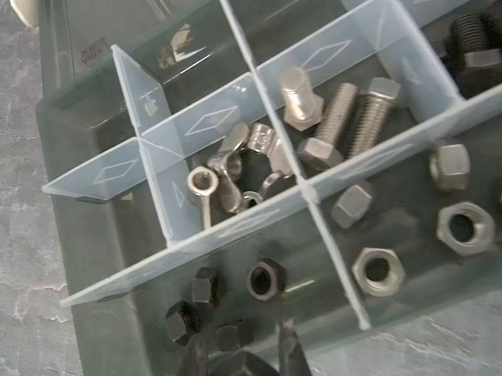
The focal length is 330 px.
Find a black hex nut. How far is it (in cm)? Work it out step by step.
Location: (235, 334)
Opposite edges: (214, 341), (254, 331)
Apparent size = sqrt((254 - 214)^2 + (341 - 331)^2) = 41 px
Real size: about 2.4 cm
Depth = focal length * real size / apparent size = 330 * 2.4 / 41 = 19.3 cm
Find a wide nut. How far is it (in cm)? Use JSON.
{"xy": [464, 221], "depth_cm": 17.1}
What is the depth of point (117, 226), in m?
0.243
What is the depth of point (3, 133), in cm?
30.8
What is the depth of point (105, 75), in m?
0.227
